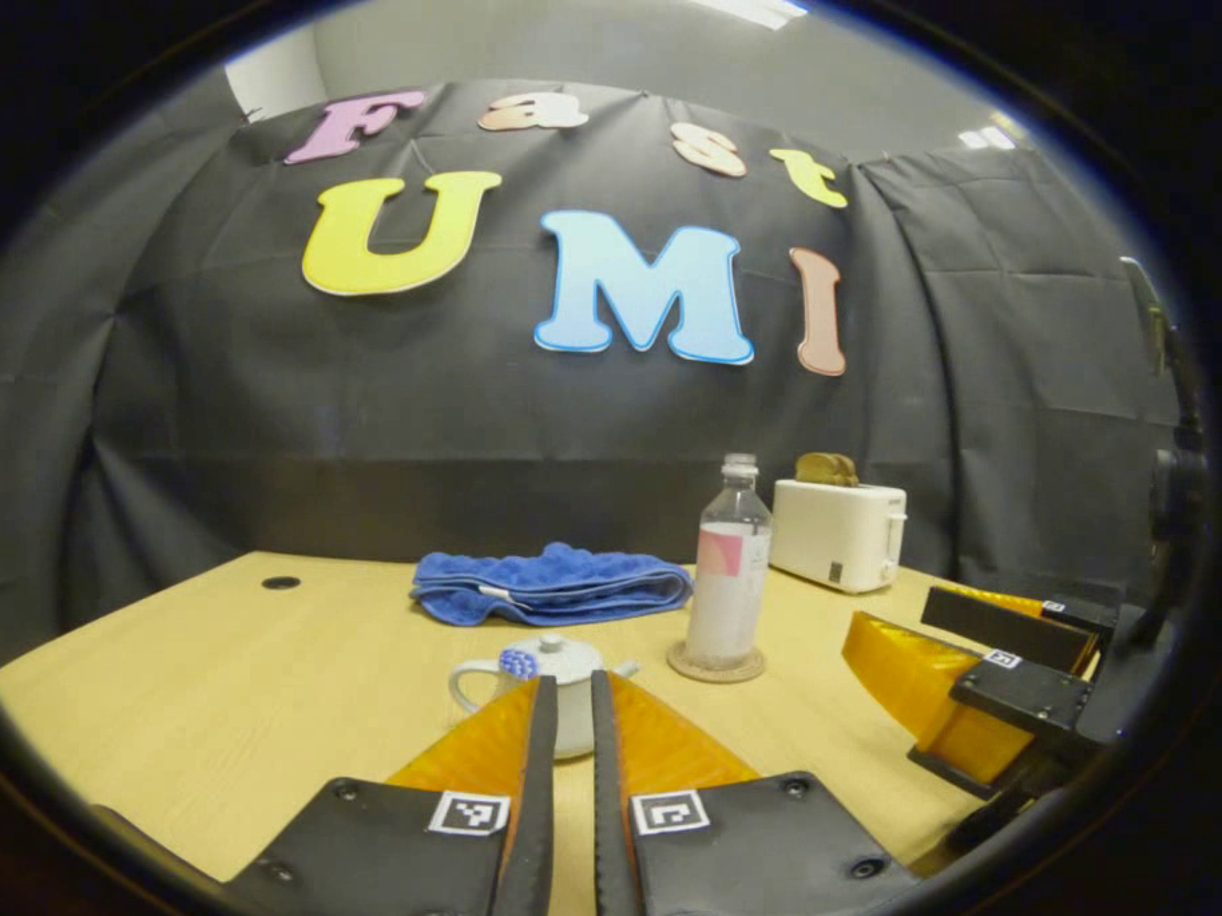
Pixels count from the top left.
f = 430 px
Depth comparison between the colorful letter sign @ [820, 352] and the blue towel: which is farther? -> the colorful letter sign
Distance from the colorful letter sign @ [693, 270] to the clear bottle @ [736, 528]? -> roughly 59.2 centimetres
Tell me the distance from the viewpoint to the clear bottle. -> roughly 31.2 centimetres
